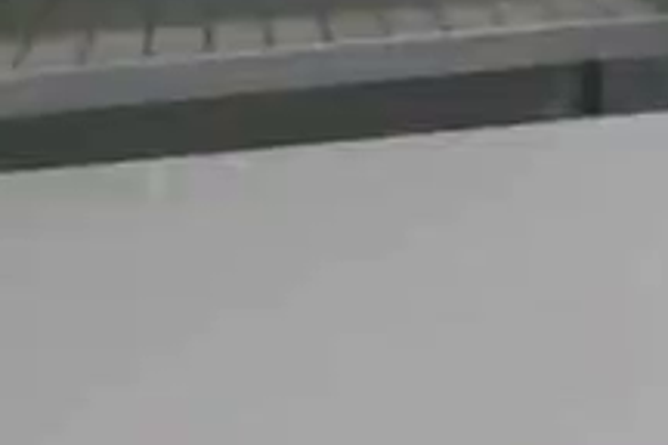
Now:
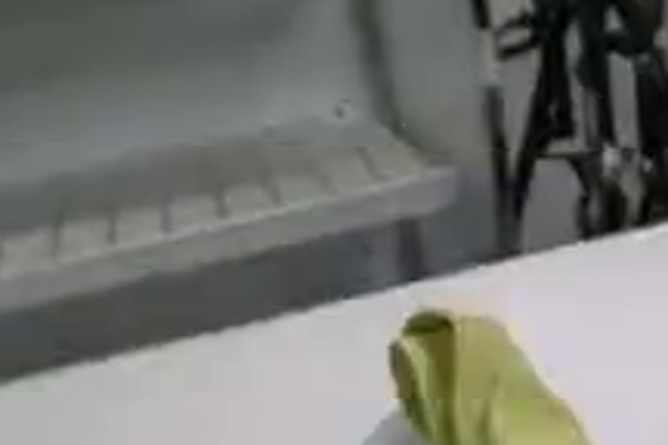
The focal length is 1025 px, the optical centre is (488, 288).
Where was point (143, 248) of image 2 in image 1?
[370, 48]
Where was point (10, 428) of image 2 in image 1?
[370, 181]
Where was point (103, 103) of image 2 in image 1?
out of view
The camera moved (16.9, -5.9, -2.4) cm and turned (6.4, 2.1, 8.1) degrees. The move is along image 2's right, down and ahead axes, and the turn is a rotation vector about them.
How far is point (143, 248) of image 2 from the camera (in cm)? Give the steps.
In image 1: (370, 48)
Lens distortion: small
Without the rotation = (370, 48) rotated by (-6.4, -2.1, -8.1) degrees = (310, 186)
Parallax in x = 310 − 143 = 167 px
Pixels from centre = 310 − 488 = -178 px
Depth = (focal length × move right − pixels from centre × move ahead) / parallax = (1025 × 16.9 − (-178) × (-2.4)) / 167 = (17322.5 − 427.2) / 167 = 16895.3 / 167 = 101.2 cm
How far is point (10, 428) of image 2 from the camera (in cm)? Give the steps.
In image 1: (370, 181)
Lens distortion: small
Without the rotation = (370, 181) rotated by (-6.4, -2.1, -8.1) degrees = (327, 316)
Parallax in x = 327 − 10 = 317 px
Pixels from centre = 327 − 488 = -161 px
Depth = (focal length × move right − pixels from centre × move ahead) / parallax = (1025 × 16.9 − (-161) × (-2.4)) / 317 = (17322.5 − 386.4) / 317 = 16936.1 / 317 = 53.4 cm
